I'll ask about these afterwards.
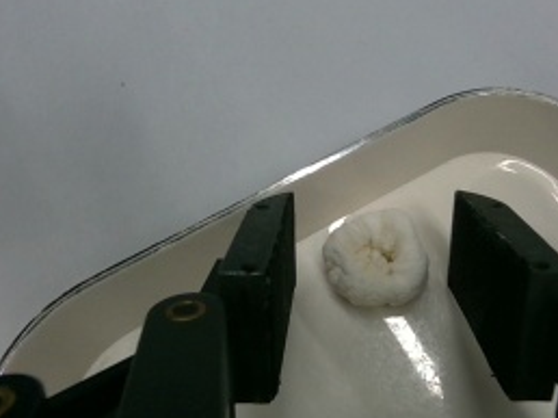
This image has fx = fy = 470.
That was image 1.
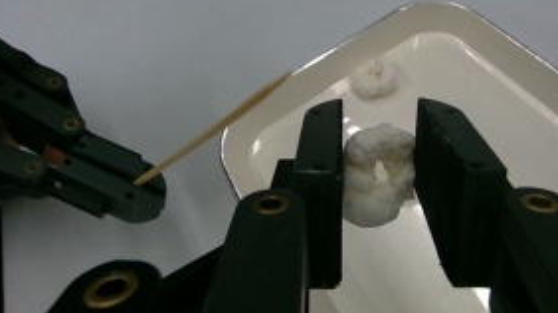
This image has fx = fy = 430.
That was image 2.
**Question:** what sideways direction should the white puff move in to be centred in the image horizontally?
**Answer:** Left

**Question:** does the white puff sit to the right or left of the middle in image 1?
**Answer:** Right

